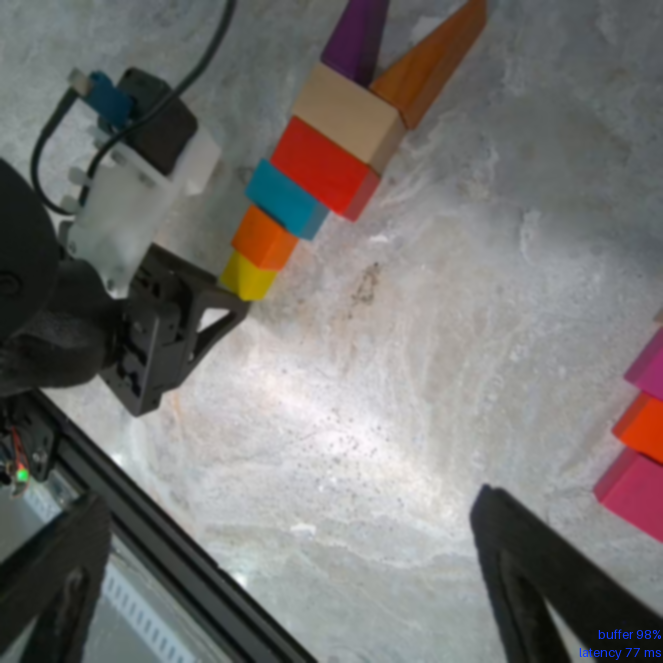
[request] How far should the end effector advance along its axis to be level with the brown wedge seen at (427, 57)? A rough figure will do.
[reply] Estimated 175 millimetres.
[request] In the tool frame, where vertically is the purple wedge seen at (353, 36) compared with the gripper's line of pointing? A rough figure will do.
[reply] The purple wedge seen at (353, 36) is 132 millimetres up.
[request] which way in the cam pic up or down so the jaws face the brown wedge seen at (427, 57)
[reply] I'd say up.
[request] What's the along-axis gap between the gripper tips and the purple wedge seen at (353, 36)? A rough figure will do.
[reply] Still 196 millimetres.
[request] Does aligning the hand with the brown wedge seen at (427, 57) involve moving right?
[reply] yes
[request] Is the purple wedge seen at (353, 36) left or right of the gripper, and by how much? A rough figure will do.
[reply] 36 millimetres right, roughly.
